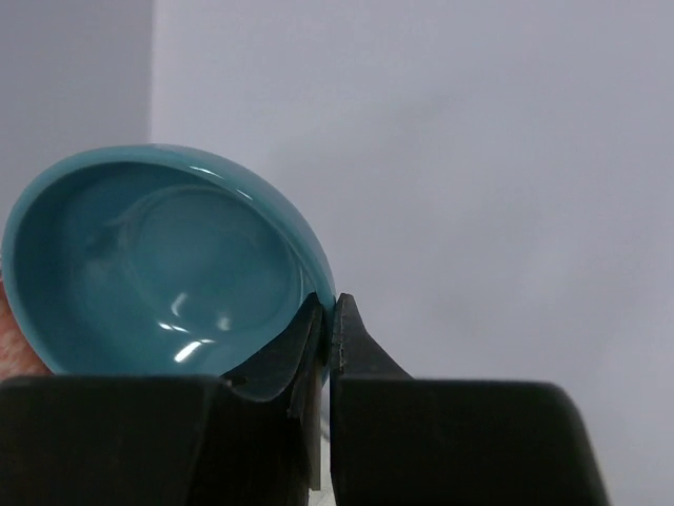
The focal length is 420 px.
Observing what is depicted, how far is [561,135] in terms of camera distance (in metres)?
0.29

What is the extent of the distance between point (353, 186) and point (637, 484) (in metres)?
0.40

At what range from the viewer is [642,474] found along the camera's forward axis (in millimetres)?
387

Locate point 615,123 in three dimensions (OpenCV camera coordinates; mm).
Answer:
(174, -82, 266)

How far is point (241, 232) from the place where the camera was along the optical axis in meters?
0.17

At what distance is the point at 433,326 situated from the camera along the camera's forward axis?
448 millimetres

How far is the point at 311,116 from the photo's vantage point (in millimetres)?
404

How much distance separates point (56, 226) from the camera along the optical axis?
0.492 ft

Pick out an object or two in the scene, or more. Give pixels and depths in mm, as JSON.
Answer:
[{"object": "plain teal bowl", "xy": [158, 274], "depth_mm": 179}]

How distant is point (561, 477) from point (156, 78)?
57.1 centimetres

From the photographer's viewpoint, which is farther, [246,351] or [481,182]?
[481,182]

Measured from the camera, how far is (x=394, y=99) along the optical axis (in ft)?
1.14

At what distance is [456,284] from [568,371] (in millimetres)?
127

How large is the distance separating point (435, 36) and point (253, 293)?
0.24 metres

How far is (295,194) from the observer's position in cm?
47.0

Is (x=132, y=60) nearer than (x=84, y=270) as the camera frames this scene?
No

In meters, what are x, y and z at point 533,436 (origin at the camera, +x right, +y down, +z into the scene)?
(0.014, 0.014, 0.031)

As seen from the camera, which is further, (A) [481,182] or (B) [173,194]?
(A) [481,182]
